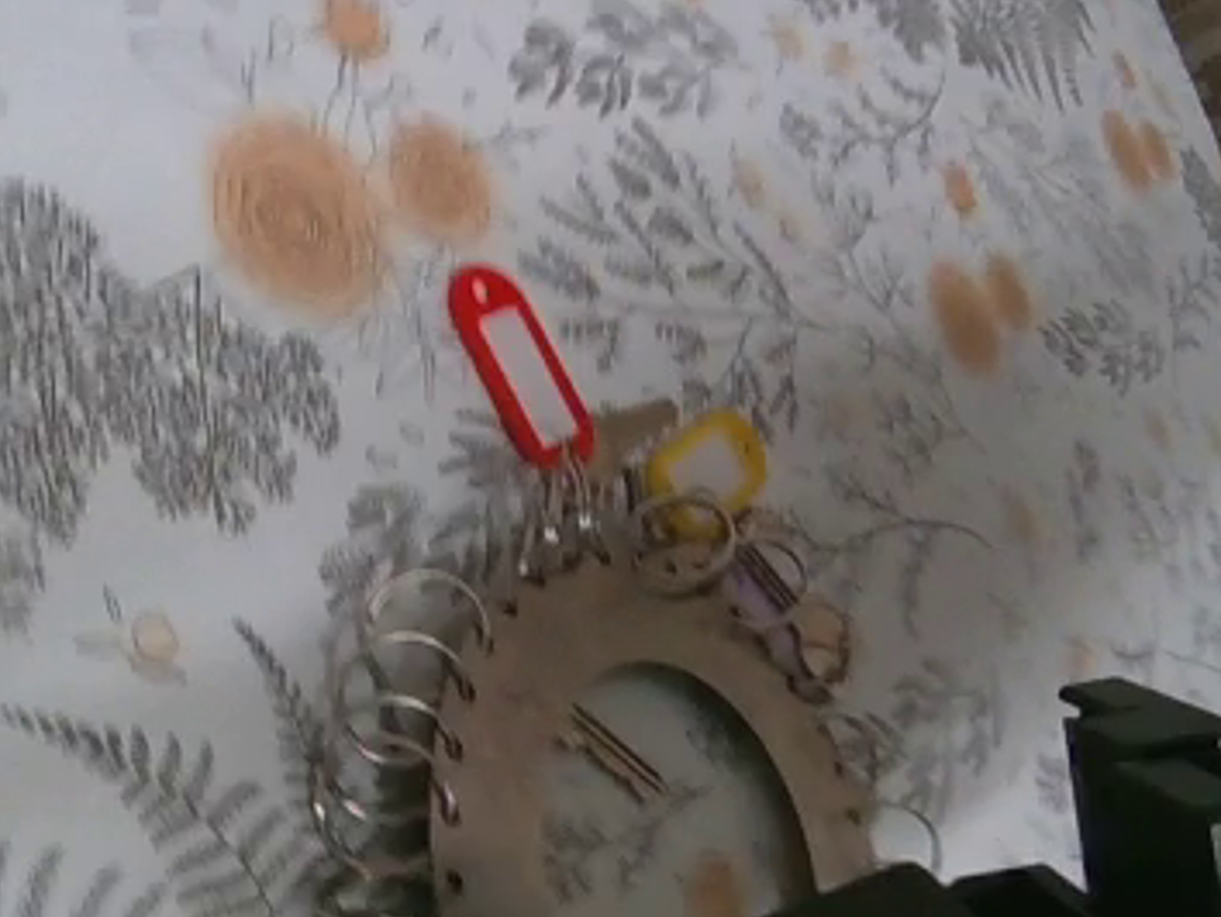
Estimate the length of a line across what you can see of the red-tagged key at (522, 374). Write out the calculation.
Real size ≈ 4.4 cm
Edge pixels: (468, 266), (562, 454)
Size in the image = √((562 - 468)² + (454 - 266)²) = 210 px
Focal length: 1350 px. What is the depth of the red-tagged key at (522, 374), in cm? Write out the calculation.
Distance = focal length × real size / size in the image = 1350 × 4.4 / 210 = 28.3 cm
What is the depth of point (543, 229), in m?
0.306
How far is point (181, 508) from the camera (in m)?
0.224
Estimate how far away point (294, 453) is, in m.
0.243
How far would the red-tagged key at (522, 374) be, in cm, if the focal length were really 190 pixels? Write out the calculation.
Distance = focal length × real size / size in the image = 190 × 4.4 / 210 = 4.0 cm
